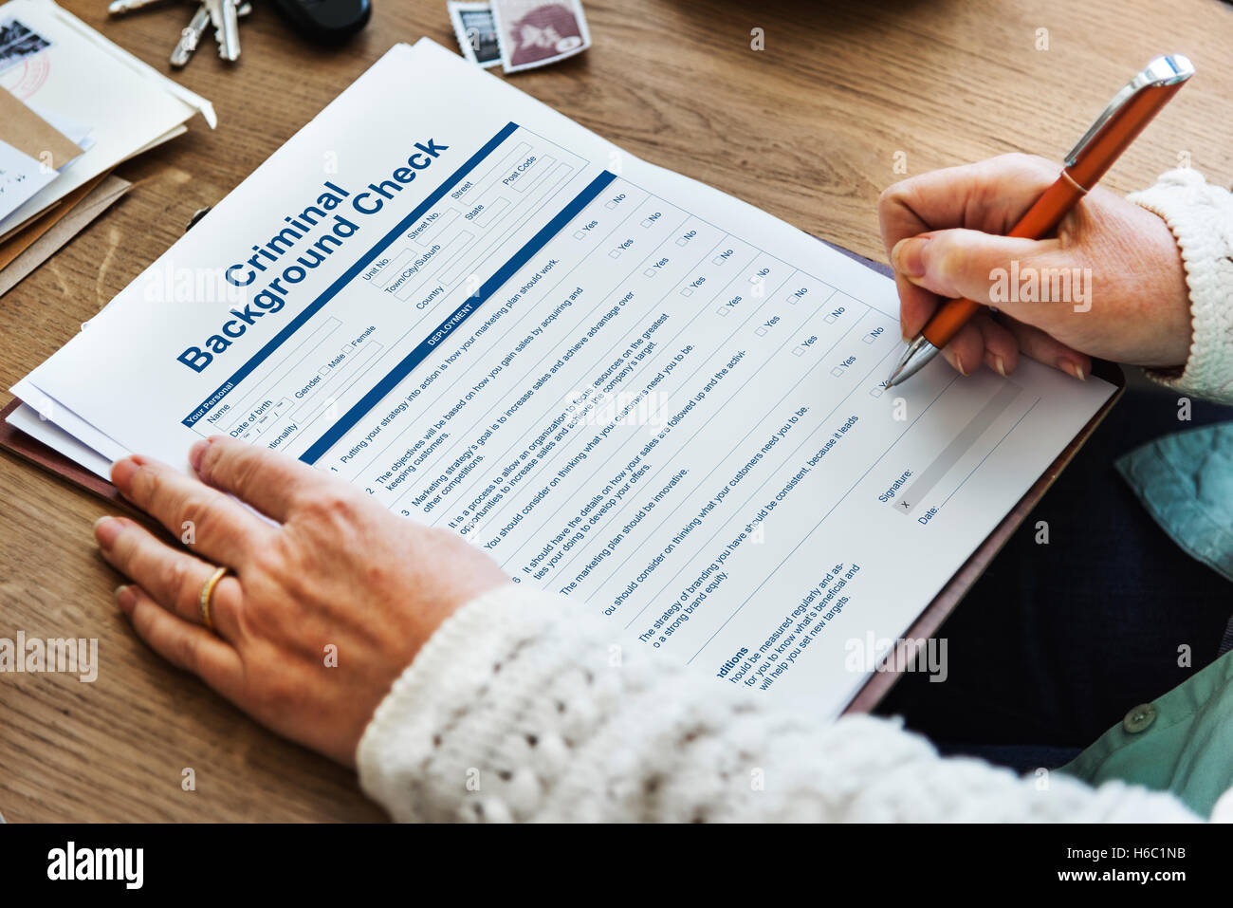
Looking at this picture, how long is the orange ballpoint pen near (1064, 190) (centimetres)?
It's 13.5 centimetres long.
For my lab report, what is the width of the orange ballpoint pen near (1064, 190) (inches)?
Roughly 0.4 inches.
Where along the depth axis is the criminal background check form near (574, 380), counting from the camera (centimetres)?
44.3 centimetres from the camera.
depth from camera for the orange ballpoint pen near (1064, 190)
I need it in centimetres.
About 42.6 centimetres from the camera.
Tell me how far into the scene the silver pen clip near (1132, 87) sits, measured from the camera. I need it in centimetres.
39.2 centimetres, roughly.
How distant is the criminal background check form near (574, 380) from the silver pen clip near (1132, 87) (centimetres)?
They're about 19.0 centimetres apart.
